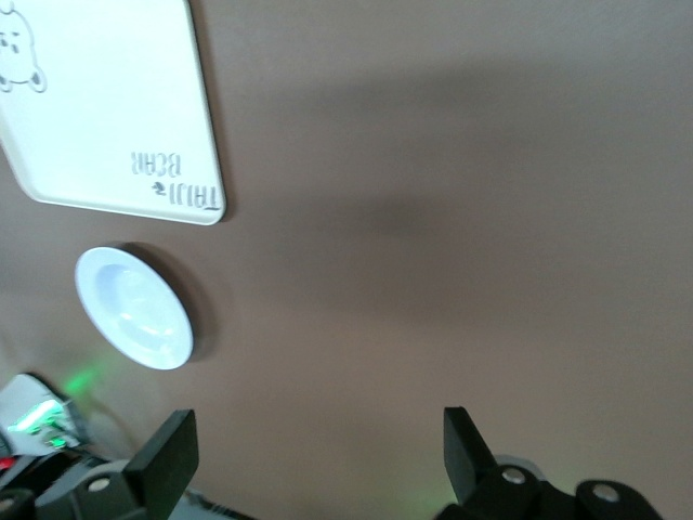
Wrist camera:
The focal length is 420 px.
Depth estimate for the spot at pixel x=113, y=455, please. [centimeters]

102.2cm

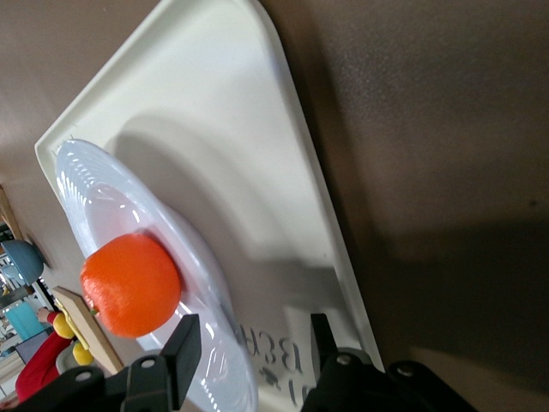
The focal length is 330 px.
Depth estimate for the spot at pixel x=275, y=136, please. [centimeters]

13.4cm

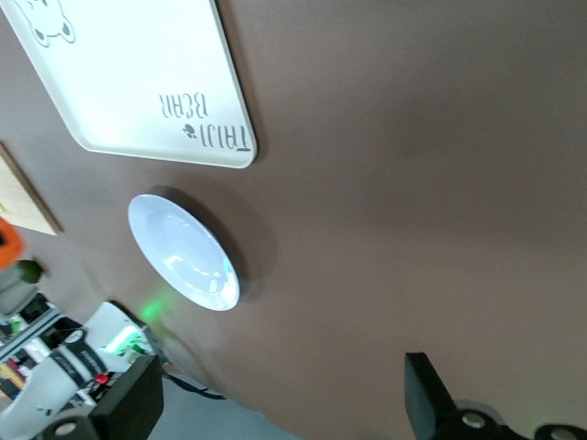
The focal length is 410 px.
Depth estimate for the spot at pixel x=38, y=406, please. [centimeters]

91.0cm

